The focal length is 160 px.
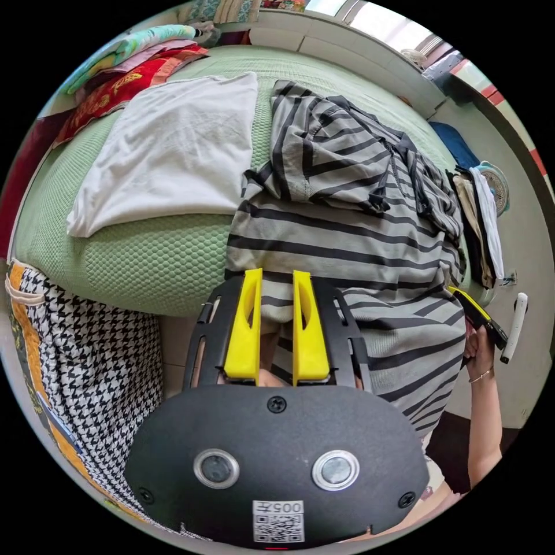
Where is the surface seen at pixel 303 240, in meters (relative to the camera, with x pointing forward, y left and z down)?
(0.209, -0.032, -0.053)

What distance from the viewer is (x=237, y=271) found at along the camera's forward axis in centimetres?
17.8

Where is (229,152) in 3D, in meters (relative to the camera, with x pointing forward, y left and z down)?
(0.179, 0.070, -0.179)

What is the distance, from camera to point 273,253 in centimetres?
20.0

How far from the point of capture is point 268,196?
0.195 metres

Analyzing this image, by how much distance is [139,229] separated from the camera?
0.163 m

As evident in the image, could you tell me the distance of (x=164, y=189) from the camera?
164 millimetres

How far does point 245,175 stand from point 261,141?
0.093m

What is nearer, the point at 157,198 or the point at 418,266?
the point at 157,198

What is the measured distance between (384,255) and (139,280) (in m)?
0.367

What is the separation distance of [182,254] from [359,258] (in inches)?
9.51

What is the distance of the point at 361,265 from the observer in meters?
0.221

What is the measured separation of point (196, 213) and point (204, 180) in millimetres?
48

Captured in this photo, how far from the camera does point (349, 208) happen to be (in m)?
0.214

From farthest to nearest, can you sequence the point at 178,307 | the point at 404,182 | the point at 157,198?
1. the point at 404,182
2. the point at 178,307
3. the point at 157,198

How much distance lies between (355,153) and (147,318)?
2.529ft

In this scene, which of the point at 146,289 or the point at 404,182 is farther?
the point at 404,182

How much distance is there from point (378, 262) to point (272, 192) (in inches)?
7.36

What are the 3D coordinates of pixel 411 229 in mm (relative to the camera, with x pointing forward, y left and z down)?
(227, -240, -93)

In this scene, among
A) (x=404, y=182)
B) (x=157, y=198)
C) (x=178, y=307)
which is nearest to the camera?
(x=157, y=198)

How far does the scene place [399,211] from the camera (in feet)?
0.775

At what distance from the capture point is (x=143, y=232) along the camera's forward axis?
0.165 metres

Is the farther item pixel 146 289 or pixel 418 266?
pixel 418 266
